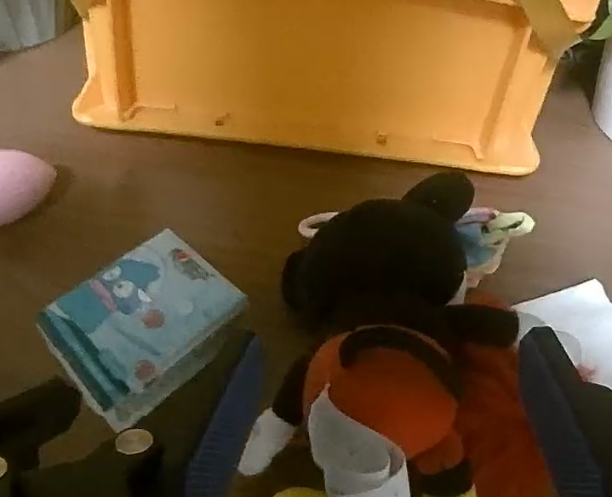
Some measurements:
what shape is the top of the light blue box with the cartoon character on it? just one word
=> rectangular
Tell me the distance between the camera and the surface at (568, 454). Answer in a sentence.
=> In camera coordinates, the surface at (568, 454) has a depth of 3.1 inches.
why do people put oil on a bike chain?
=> oil cuts down friction and helps keep the chain from rusting.
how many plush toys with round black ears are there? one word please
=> one
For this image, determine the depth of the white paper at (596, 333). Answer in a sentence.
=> In this image, the depth of the white paper at (596, 333) is roughly 8.6 inches.
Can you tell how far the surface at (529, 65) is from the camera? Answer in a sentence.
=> The surface at (529, 65) has a depth from the camera of 9.9 inches.
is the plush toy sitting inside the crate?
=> no, it's lying on the table in front of the crate.
